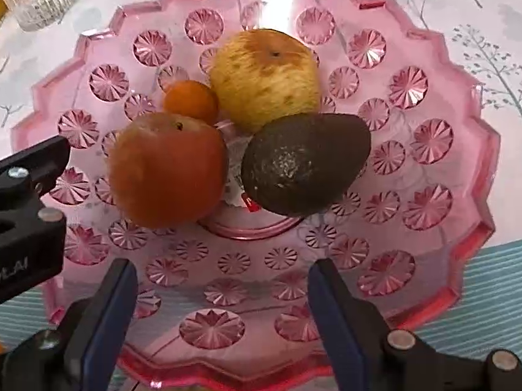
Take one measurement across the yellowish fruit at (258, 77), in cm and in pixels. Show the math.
Physical size ≈ 6.5 cm
Edge pixels: (215, 93), (314, 59)
Size in the image = sqrt((314 - 215)^2 + (93 - 59)^2) = 105 px
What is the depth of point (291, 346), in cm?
13.4
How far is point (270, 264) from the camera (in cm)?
20.2
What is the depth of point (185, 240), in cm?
21.8
